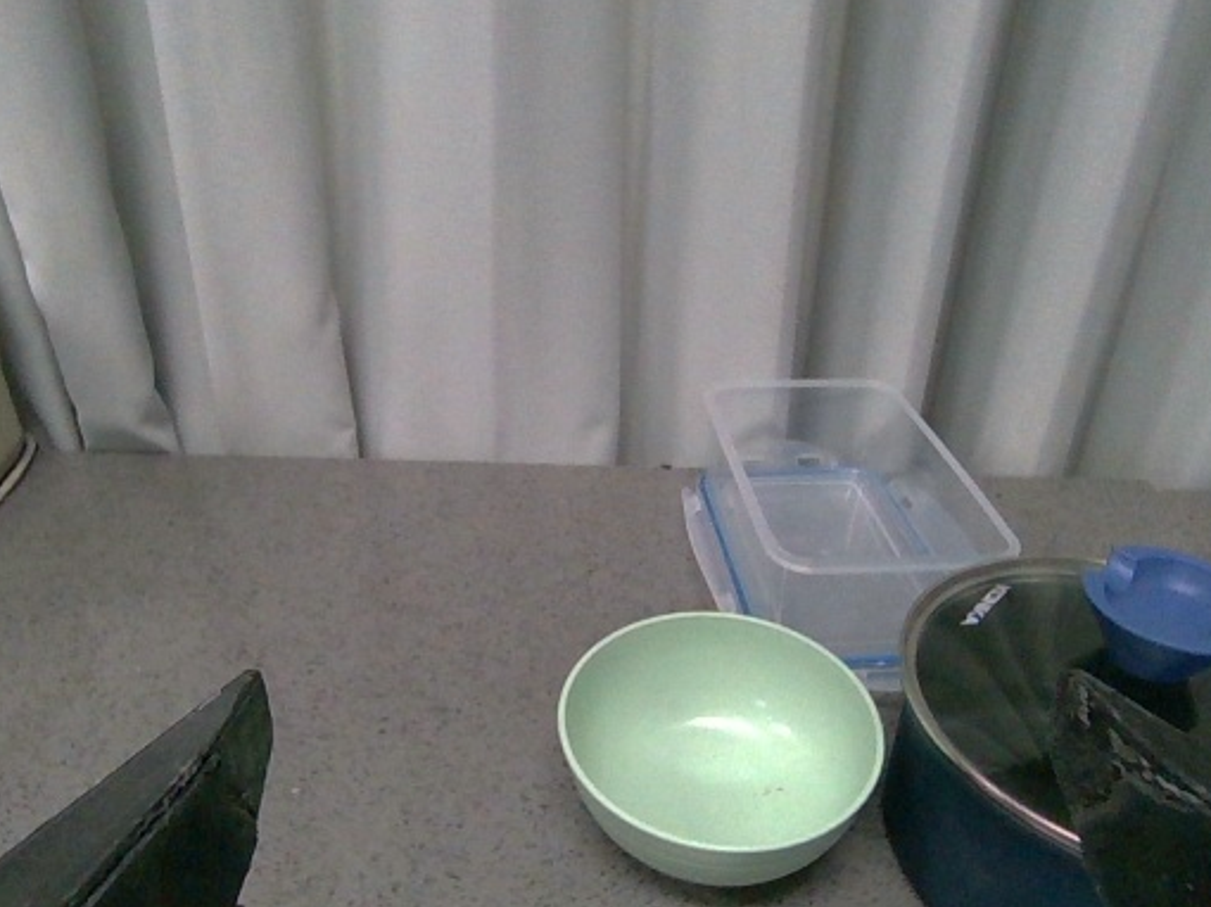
### A person stands in front of the camera, facing it. Which of their hands, right or left, is nearer to the blue bowl @ (1176, 613)?
left

### Comparing the green bowl @ (723, 741) with the blue bowl @ (1176, 613), is it an error to call the green bowl @ (723, 741) the larger one?
no

### When sorting by increasing size, is it an error if the green bowl @ (723, 741) comes earlier than the blue bowl @ (1176, 613)?
yes

